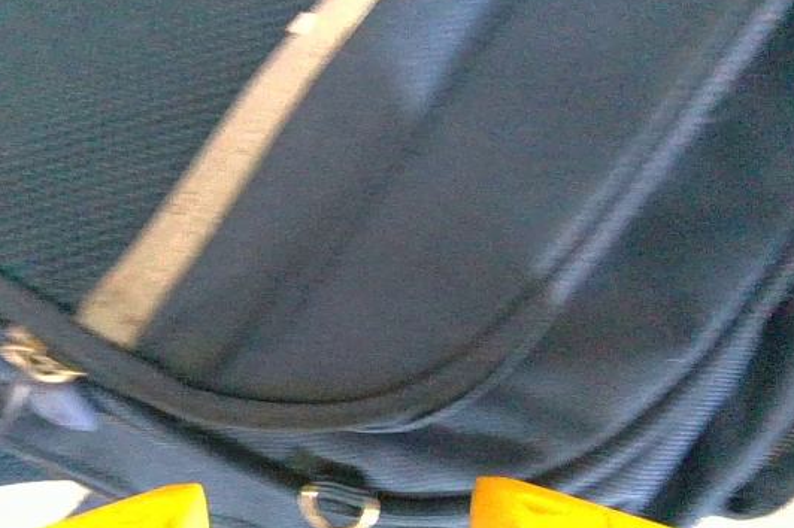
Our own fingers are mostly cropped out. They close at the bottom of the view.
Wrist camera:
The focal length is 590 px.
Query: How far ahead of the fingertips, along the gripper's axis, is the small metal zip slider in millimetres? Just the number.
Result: 23
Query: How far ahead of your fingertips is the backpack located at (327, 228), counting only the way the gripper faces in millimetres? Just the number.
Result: 26
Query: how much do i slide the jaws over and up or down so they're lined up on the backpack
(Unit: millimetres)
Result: left 2, then up 38
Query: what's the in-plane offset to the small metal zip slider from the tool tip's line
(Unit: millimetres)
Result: left 59, then up 15
